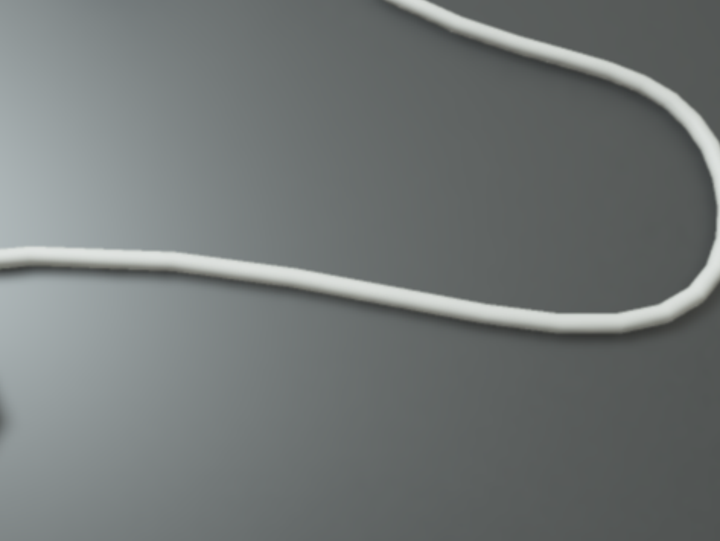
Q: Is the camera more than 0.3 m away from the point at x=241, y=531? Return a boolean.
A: False
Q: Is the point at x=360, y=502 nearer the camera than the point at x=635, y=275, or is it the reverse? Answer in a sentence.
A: Pretty sure it's the point at x=360, y=502.
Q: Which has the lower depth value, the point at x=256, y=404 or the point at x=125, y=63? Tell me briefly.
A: The point at x=256, y=404, I think.
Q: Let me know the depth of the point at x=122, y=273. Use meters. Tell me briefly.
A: Estimated at 0.230 m.
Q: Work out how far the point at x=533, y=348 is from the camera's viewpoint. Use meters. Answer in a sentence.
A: That's 0.231 m.
